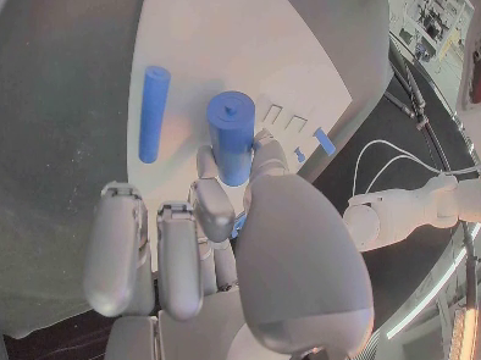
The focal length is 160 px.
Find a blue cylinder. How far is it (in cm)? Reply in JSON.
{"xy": [156, 83], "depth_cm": 7.0}
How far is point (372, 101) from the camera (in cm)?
45.5
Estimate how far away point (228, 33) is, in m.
0.085
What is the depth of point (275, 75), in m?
0.133
